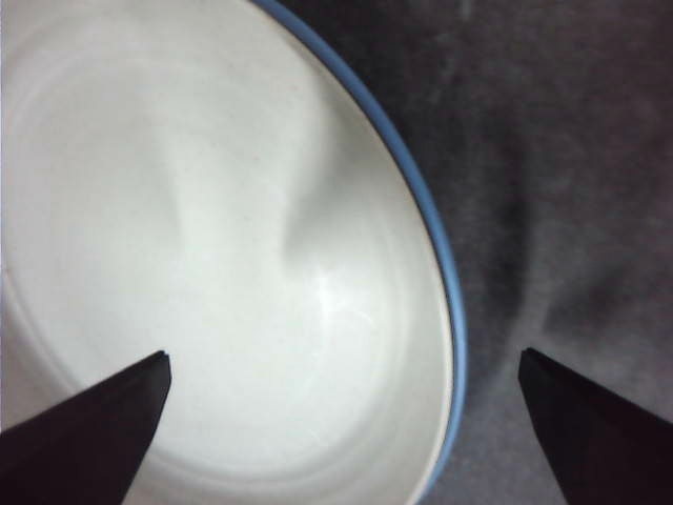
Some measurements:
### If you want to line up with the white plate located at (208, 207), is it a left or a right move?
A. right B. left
B

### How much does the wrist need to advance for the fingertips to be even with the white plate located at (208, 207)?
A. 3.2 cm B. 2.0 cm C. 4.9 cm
C

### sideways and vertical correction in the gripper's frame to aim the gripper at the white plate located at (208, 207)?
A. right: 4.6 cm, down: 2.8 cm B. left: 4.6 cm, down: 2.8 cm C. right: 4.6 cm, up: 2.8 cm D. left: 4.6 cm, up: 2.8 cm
D

